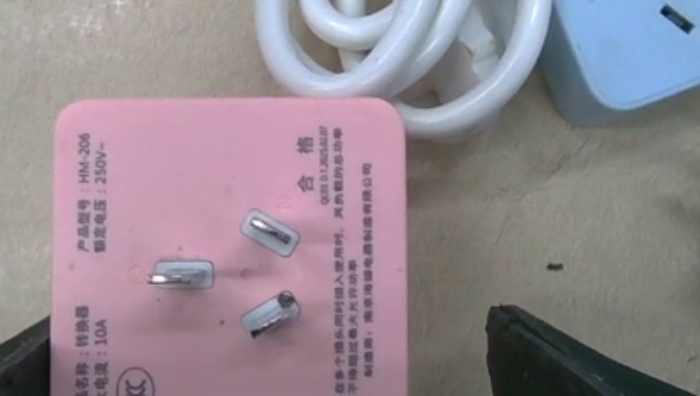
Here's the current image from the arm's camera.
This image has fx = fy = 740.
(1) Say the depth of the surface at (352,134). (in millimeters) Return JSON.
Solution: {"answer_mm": 122}
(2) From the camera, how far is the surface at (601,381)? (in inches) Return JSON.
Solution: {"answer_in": 4.4}
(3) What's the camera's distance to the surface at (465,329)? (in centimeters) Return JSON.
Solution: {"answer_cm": 18.1}
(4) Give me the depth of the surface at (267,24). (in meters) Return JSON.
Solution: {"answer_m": 0.147}
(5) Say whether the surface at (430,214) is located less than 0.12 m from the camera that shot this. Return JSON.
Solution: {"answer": false}
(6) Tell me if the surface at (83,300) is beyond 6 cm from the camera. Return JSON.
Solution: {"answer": true}
